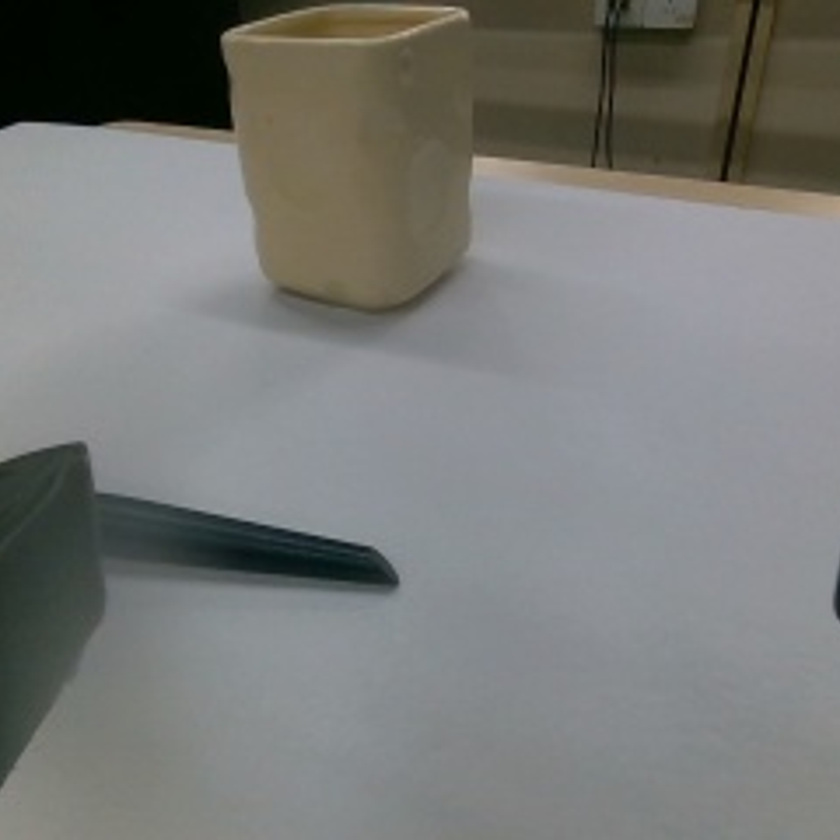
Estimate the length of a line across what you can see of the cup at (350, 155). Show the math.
Physical span ≈ 9.6 cm
Opposite edges: (239, 155), (470, 155)
Span in the image = 470 − 239 = 231 px
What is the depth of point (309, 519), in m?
0.224
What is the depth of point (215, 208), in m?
0.447
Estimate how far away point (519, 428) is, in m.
0.254
